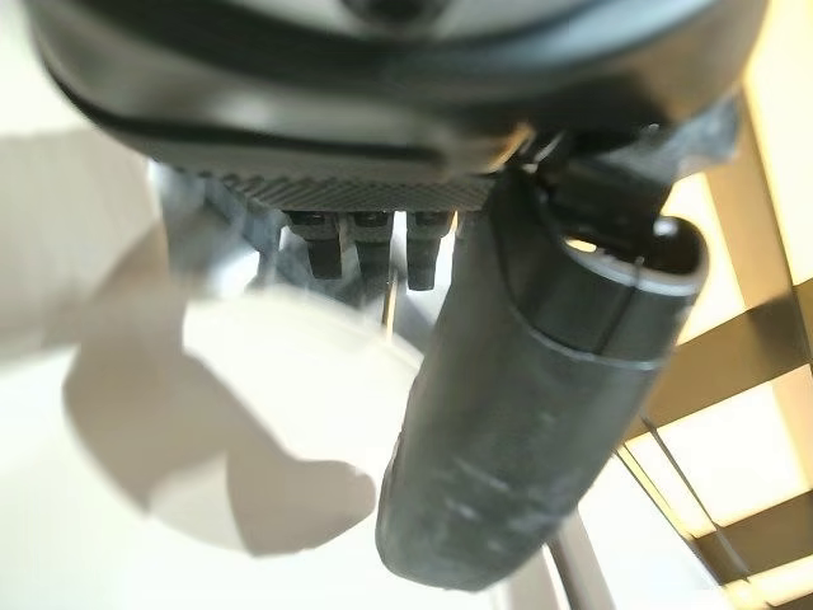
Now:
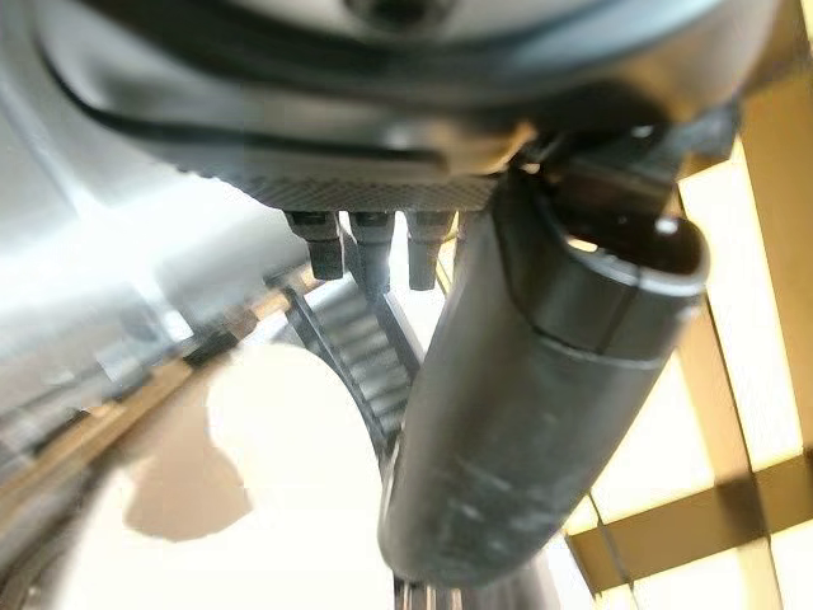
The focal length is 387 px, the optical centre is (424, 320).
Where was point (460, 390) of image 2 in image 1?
on the gripper
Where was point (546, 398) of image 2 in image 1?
on the gripper
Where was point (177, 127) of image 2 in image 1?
on the gripper
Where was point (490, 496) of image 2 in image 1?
on the gripper
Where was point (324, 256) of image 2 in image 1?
on the gripper
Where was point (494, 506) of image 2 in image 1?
on the gripper
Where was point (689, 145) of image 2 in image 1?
on the gripper
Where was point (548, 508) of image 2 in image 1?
on the gripper
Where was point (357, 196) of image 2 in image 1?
on the gripper
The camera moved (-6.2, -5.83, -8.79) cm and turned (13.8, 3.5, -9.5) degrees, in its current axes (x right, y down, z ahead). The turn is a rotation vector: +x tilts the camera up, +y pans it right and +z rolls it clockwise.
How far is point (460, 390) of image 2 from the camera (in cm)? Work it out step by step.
In image 1: it moves with the camera, so can't triangulate
Estimated depth: about 6.6 cm
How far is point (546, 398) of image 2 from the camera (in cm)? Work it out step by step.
In image 1: it moves with the camera, so can't triangulate
Estimated depth: about 5.7 cm
